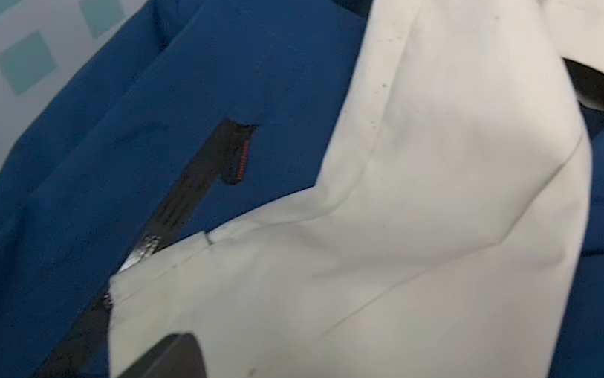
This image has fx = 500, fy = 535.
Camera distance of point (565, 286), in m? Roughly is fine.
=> 0.14 m
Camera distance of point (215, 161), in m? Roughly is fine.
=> 0.23 m
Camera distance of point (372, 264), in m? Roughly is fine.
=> 0.18 m
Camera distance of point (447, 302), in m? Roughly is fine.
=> 0.15 m
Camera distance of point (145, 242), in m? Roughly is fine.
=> 0.23 m
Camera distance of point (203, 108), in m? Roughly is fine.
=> 0.23 m
